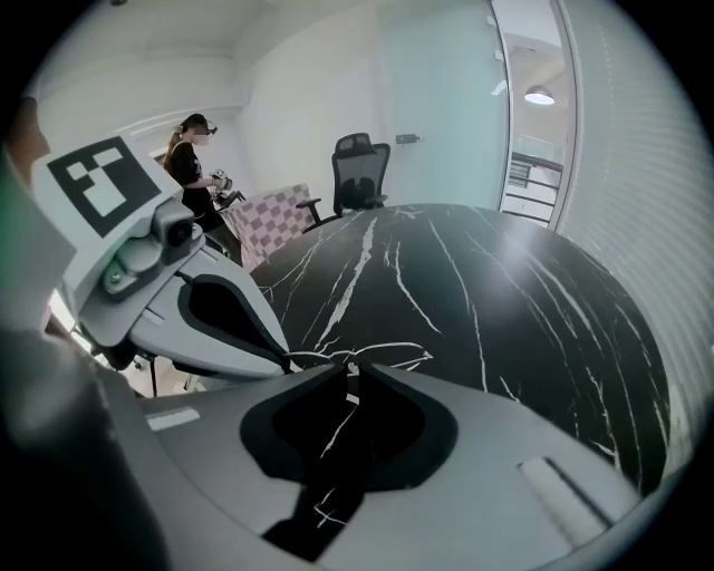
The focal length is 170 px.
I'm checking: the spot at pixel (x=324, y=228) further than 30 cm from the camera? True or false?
true
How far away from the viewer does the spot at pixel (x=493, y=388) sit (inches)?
4.1 in from the camera.
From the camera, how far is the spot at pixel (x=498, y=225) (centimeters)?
Around 32.5 cm.
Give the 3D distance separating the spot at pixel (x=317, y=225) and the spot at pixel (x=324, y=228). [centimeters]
Best guess: 100.9 cm.
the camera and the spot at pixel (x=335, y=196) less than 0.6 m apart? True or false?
false
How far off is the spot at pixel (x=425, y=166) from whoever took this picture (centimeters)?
Approximately 119.9 cm.
